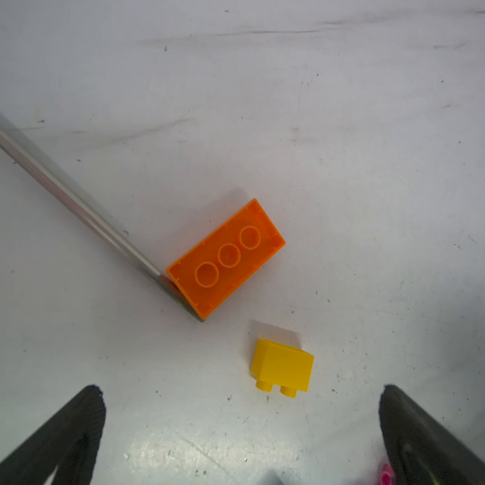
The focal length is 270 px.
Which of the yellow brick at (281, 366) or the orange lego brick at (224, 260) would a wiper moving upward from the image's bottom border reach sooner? The yellow brick.
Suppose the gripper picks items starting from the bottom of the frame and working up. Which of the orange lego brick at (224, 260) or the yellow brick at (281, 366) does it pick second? The orange lego brick.
